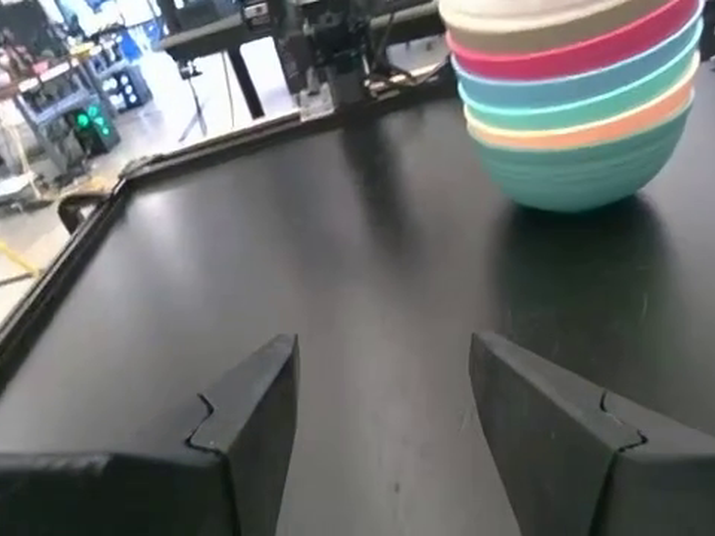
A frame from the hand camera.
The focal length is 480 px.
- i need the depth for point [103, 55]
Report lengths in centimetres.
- 518.7 cm.
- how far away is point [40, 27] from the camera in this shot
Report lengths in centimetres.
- 451.6 cm.
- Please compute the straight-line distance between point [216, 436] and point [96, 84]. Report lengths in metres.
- 6.127 m.
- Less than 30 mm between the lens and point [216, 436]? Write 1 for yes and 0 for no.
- 0
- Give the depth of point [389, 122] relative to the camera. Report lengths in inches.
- 25.8 in.
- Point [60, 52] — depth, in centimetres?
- 467.8 cm.
